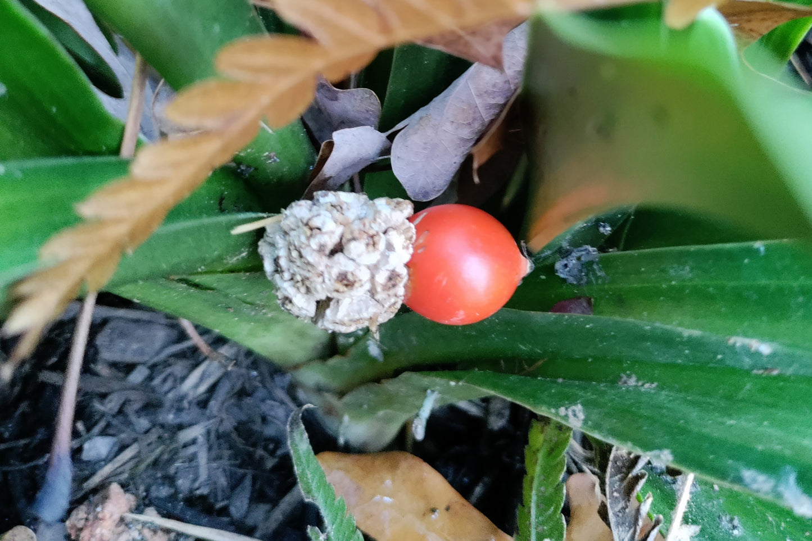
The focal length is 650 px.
Question: Which lies at the greater depth: the small twig at (64, 426) or the pale beige bumpy husk?
A. the small twig
B. the pale beige bumpy husk
Answer: A. the small twig

Question: What would the small twig at (64, 426) measure tip to tip?
A. 3.4 cm
B. 5.6 cm
Answer: A. 3.4 cm

Question: Let's figure out how wide the orange-red fruit is.
A. 2.5 cm
B. 7.6 cm
C. 4.3 cm
D. 1.4 cm
Answer: D. 1.4 cm

Question: Estimate the camera's range to the orange-red fruit.
A. 7.7 cm
B. 15.8 cm
C. 32.5 cm
Answer: A. 7.7 cm

Question: From this photo, how wide is the pale beige bumpy husk?
A. 1.7 cm
B. 3.7 cm
Answer: A. 1.7 cm

Question: In this picture, how far from the camera is the dead gray leaf at (454, 122)?
A. 8.4 cm
B. 4.0 cm
Answer: A. 8.4 cm

